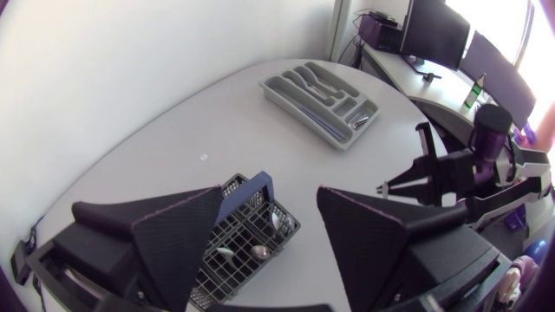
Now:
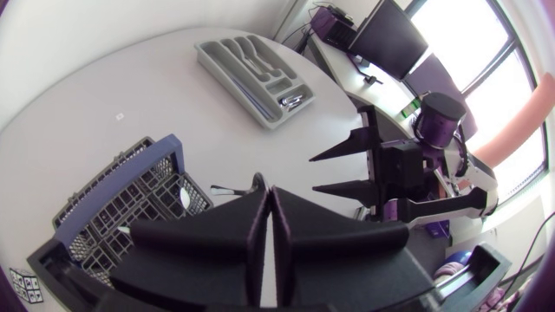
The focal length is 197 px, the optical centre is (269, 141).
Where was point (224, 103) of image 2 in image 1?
[298, 132]
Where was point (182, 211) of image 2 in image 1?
[273, 233]
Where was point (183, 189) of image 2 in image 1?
[273, 214]
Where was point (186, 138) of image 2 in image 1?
[271, 170]
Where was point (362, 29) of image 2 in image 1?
[407, 28]
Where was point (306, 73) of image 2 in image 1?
[367, 88]
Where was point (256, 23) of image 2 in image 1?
[310, 47]
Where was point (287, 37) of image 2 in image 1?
[342, 53]
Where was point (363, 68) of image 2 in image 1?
[419, 66]
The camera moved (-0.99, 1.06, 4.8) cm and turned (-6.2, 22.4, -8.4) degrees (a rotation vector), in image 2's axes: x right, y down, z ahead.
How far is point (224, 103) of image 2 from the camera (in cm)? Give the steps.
Match in image 1: (298, 132)
Lens distortion: small
Corrected for the turn = (298, 132) rotated by (6.2, -22.4, 8.4) degrees = (223, 109)
Parallax in y = 109 − 103 = 6 px, too small to triangulate
Estimated depth ≈ 51.7 cm
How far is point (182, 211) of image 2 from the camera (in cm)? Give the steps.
Match in image 1: (273, 233)
Lens distortion: too large to triangulate
Estimated depth ≈ 23.0 cm
